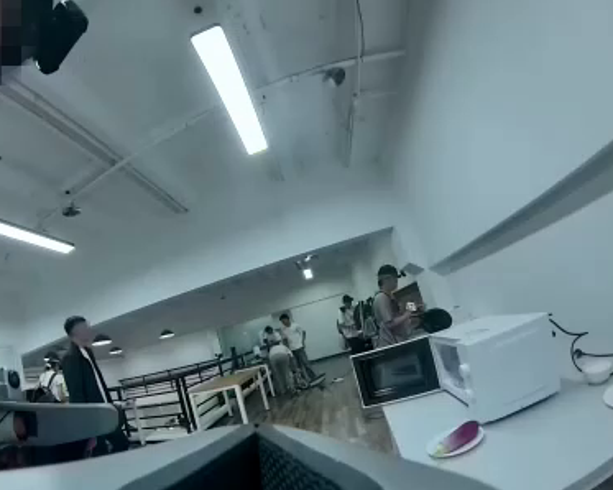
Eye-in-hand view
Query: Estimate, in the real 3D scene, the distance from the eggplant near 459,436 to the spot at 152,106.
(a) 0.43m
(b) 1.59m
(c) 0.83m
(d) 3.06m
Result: d
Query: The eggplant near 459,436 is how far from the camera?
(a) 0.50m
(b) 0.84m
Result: a
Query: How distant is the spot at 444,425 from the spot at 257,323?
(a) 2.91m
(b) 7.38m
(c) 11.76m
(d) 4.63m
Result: d
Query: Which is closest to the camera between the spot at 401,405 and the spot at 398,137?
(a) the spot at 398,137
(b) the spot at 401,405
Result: b
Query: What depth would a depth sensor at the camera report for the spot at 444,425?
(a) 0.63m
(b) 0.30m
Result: a
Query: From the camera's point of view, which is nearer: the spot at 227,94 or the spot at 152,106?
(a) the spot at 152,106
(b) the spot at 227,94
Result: b
